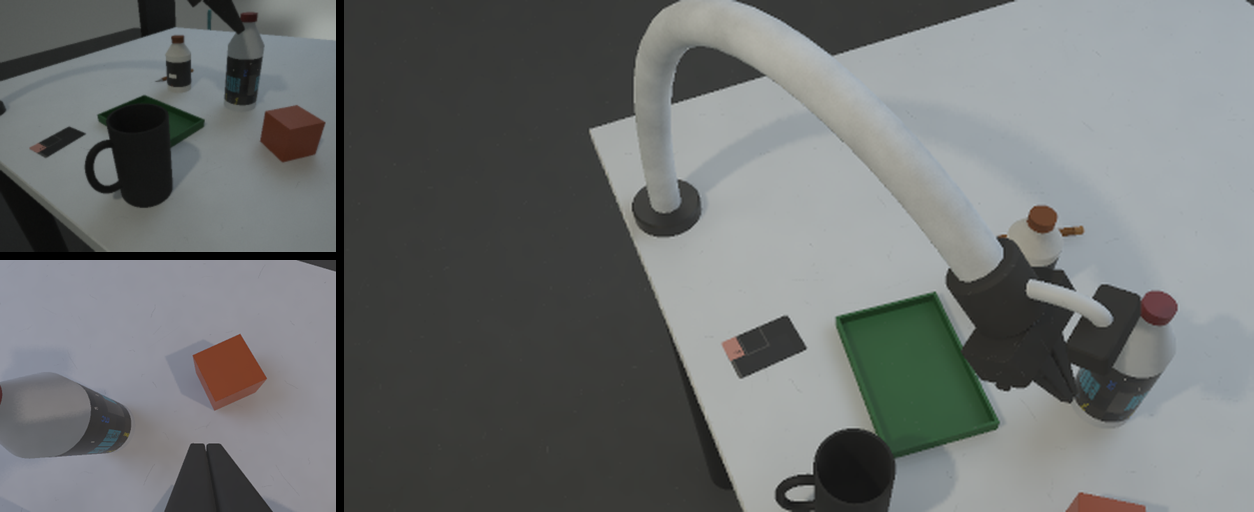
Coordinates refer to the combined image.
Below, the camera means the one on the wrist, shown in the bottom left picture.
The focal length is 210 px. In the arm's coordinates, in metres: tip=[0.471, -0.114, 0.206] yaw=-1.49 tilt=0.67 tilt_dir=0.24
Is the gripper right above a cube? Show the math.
Cube: pixel (228, 372)
Spot straight below the gripper: (208, 448)
Error right in the image ≈ 0.024 m
Error up in the image ≈ 0.079 m
Image right, in the arm's axes = (cos(yaw), sin(yaw)) = (cos(-1.49), sin(-1.49)) = (0.081, -0.997)
Image up, in the arm's axes = (-sin(yaw), cos(yaw)) = (0.997, 0.081)
Move = error right × image right + error up × image up = 0.024 × (0.081, -0.997) + 0.079 × (0.997, 0.081) = (0.081, -0.018) m
Goal = tip + move = (0.471, -0.114) + (0.081, -0.018) = (0.552, -0.132) m
Length of the move = √(0.081² + (-0.018)²) = 0.083 m
Lined up (within 0.02 m)? 0.083 ≥ 0.02, so no
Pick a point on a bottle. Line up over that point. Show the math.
Bottle: pixel (43, 415)
Spot straight below the gripper: (208, 448)
Error right in the image ≈ -0.108 m
Error up in the image ≈ 0.021 m
Image right, in the arm's axes = (cos(yaw), sin(yaw)) = (cos(-1.49), sin(-1.49)) = (0.081, -0.997)
Image up, in the arm's axes = (-sin(yaw), cos(yaw)) = (0.997, 0.081)
Move = error right × image right + error up × image up = -0.108 × (0.081, -0.997) + 0.021 × (0.997, 0.081) = (0.012, 0.109) m
Goal = tip + move = (0.471, -0.114) + (0.012, 0.109) = (0.483, -0.005) m
Length of the move = √(0.012² + 0.109²) = 0.110 m
Already lined up (within 0.02 m)? 0.110 ≥ 0.02, so no
